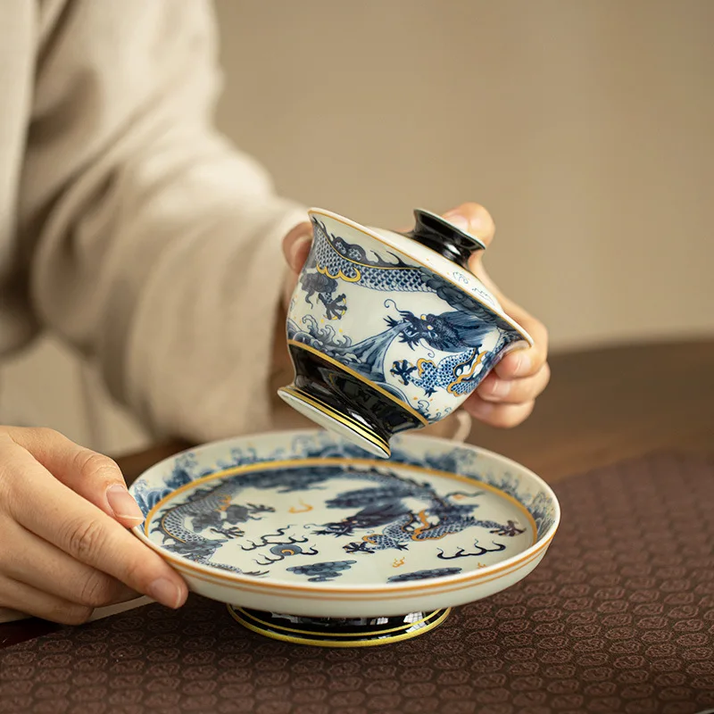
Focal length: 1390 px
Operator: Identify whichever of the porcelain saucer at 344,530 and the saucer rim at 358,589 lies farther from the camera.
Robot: porcelain saucer
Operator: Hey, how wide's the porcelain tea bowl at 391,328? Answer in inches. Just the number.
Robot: 3.6
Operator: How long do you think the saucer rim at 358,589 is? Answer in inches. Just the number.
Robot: 5.7
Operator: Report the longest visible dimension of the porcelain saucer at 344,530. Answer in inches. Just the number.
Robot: 6.5
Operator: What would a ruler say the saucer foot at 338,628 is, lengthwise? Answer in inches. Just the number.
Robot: 2.9
